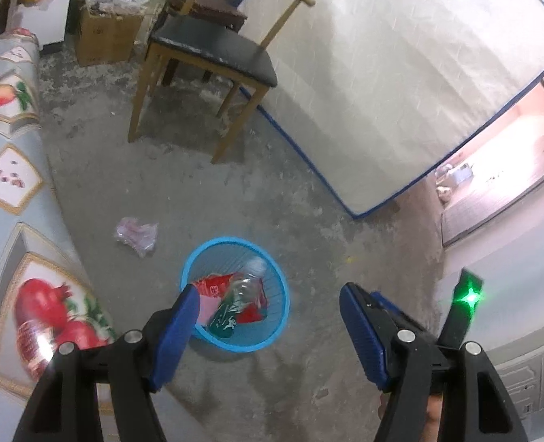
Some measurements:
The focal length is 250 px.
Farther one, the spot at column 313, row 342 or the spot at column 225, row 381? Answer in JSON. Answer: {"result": "spot at column 313, row 342"}
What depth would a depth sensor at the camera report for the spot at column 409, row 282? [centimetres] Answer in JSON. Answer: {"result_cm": 135.9}
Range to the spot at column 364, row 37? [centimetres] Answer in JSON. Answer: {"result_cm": 89.2}
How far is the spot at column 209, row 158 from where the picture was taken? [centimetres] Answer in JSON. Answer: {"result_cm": 94.4}
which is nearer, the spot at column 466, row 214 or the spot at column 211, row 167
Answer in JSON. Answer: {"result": "spot at column 211, row 167"}
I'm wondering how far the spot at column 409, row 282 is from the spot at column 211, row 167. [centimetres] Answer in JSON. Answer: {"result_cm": 131.6}
